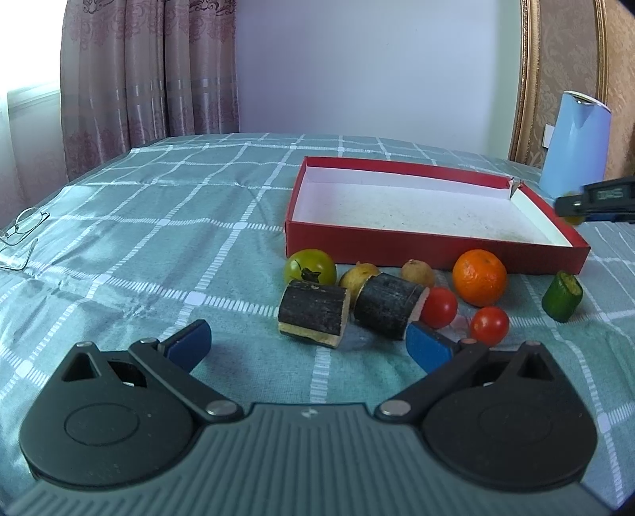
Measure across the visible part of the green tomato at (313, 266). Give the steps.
Real size ≈ 3.2 cm
Edge pixels: (284, 266), (336, 267)
Apparent size = sqrt((336 - 284)^2 + (267 - 266)^2) = 52 px
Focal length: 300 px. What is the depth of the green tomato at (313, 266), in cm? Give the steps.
Distance = focal length * real size / apparent size = 300 * 3.2 / 52 = 18.5 cm
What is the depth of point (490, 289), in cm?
17.4
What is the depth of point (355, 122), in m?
1.120
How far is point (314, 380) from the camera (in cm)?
13.7
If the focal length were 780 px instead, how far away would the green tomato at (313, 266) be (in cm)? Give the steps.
Distance = focal length * real size / apparent size = 780 * 3.2 / 52 = 48.0 cm
